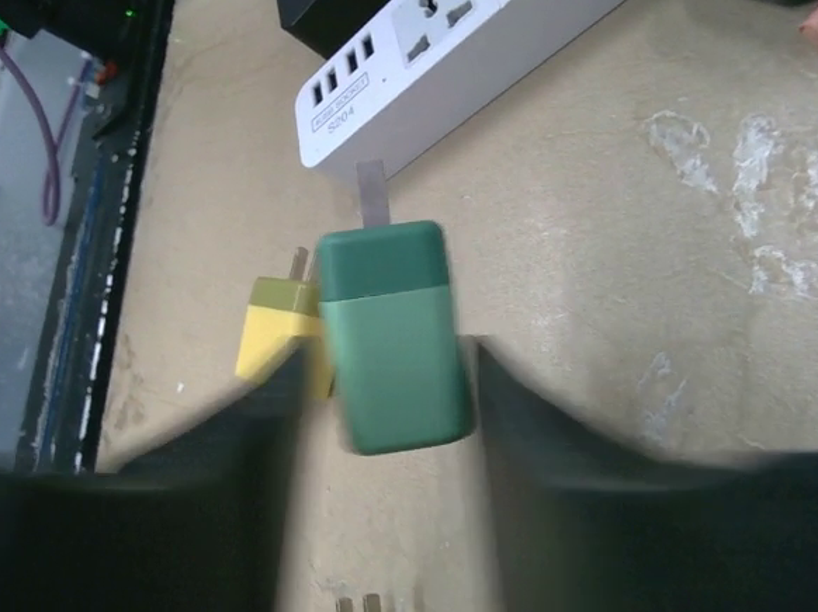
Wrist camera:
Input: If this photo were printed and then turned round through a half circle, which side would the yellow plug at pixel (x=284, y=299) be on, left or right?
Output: right
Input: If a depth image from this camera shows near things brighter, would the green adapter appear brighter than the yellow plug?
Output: yes
